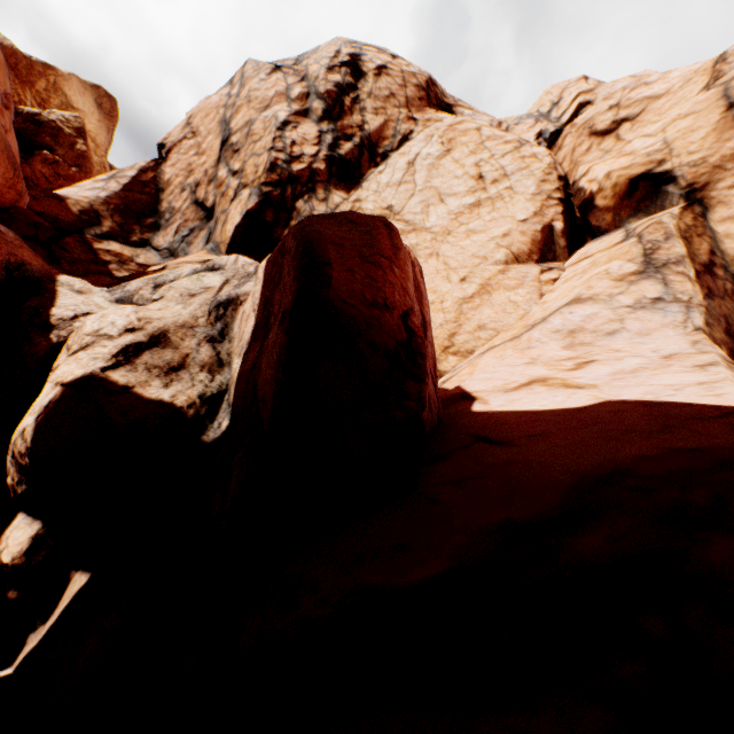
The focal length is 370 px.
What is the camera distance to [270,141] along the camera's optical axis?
1795 cm

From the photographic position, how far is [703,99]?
13.1 m

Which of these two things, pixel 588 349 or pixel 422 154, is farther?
pixel 422 154

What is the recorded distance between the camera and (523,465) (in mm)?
3879

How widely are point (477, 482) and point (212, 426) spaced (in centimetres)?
416

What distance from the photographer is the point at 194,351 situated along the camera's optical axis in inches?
251

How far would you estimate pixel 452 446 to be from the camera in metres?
4.72

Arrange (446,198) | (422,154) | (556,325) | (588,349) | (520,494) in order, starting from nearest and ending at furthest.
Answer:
1. (520,494)
2. (588,349)
3. (556,325)
4. (446,198)
5. (422,154)

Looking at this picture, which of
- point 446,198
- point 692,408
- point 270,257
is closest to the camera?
point 692,408

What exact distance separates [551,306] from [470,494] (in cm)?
836

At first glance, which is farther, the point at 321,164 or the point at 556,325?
the point at 321,164

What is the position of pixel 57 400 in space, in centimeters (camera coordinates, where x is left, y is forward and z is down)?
(431, 511, 47)

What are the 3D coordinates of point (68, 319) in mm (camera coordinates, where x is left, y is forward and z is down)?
(7002, 8602, -1116)

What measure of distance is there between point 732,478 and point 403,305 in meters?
3.16

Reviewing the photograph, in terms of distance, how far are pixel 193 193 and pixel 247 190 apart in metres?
5.73

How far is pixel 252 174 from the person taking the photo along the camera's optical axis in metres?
17.9

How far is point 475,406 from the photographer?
5859mm

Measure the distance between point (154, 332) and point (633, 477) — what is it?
6.82 meters

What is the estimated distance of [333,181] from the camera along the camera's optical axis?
60.3 ft

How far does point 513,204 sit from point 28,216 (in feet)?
70.5

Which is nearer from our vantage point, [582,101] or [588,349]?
[588,349]

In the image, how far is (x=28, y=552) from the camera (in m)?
5.27

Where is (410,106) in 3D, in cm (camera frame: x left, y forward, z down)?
(-247, 2106, -1497)
